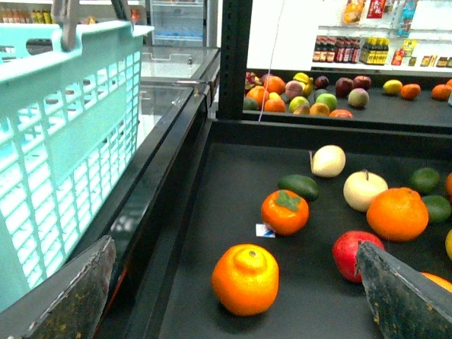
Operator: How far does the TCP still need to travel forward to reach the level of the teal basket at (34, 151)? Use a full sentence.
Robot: The along-axis distance from the fingertips to the teal basket at (34, 151) works out to 4.6 in.
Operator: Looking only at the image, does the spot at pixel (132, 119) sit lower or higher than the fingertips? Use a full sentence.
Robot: The spot at pixel (132, 119) is higher in the image.
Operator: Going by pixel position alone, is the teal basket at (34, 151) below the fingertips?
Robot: No.
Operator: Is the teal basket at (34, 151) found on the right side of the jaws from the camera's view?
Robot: No.
